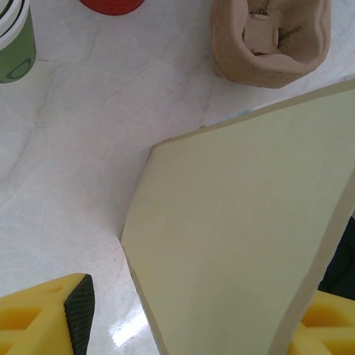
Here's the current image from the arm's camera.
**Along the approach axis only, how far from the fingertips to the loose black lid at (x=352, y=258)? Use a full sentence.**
The loose black lid at (x=352, y=258) lies ahead of the gripper tips, along the gripper axis, by 4.5 in.

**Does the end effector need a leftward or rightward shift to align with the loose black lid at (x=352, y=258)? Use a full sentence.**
With respect to the fingers, the loose black lid at (x=352, y=258) is located on the right.

